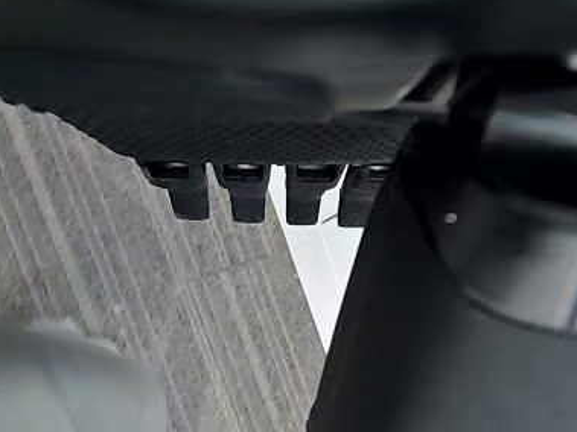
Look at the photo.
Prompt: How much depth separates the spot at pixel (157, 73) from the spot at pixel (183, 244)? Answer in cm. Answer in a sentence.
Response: Compared with the spot at pixel (157, 73), the spot at pixel (183, 244) is farther from the lens by 53.6 cm.

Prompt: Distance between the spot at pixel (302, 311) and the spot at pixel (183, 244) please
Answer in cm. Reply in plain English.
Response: Straight-line distance, the spot at pixel (302, 311) to the spot at pixel (183, 244): 19.0 cm.

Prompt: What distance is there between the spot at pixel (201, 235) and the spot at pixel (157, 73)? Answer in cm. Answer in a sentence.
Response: Measured in 3D, the distance from the spot at pixel (201, 235) to the spot at pixel (157, 73) is 56.1 cm.

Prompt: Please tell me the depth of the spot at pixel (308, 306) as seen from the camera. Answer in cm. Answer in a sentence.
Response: Measured from the camera, the spot at pixel (308, 306) is 64.2 cm away.

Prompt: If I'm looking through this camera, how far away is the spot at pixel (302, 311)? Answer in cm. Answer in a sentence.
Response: Relative to the camera, the spot at pixel (302, 311) sits at a depth of 63.4 cm.

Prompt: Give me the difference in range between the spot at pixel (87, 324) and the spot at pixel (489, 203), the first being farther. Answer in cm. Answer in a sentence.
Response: The spot at pixel (87, 324) is farther from the camera than the spot at pixel (489, 203) by 46.8 cm.

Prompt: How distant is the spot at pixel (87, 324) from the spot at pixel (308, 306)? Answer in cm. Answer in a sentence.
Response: The spot at pixel (308, 306) and the spot at pixel (87, 324) sit about 29.4 cm from each other.

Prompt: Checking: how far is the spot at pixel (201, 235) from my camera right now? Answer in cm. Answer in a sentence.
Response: The camera sees the spot at pixel (201, 235) at a depth of 60.3 cm.

